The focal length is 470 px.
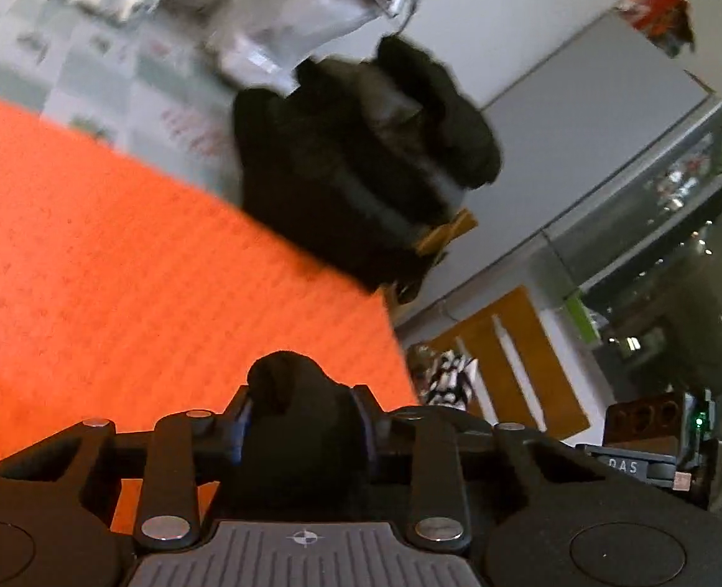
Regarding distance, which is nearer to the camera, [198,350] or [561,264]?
[198,350]

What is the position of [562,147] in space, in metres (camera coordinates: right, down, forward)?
(0.627, -0.437, 1.285)

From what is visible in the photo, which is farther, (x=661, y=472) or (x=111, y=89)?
(x=111, y=89)

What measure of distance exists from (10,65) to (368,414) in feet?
1.552

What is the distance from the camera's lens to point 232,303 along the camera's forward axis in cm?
41.5

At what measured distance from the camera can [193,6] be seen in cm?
78.6

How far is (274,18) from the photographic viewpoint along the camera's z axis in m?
0.638

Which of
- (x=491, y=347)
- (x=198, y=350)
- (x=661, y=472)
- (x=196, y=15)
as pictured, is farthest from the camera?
(x=491, y=347)

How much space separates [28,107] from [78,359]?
0.255 meters

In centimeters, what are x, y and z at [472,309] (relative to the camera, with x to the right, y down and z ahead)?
(33.6, 4.7, 137.8)

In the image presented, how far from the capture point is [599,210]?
1.236 m

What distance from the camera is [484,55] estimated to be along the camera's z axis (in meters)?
1.286

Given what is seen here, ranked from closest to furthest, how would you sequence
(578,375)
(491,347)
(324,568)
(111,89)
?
(324,568) → (111,89) → (491,347) → (578,375)

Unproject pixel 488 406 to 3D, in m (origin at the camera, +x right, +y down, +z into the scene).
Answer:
(0.326, 0.282, 1.127)

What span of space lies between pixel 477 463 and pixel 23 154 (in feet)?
1.264

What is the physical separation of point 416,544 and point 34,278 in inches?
11.83

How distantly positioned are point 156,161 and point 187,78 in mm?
251

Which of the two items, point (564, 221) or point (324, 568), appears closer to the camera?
point (324, 568)

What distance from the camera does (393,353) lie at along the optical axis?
2.040ft

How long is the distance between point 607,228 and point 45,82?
1524 mm

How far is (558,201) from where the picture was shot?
1.273m

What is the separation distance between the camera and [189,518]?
0.197 feet

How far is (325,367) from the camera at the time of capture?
479 mm
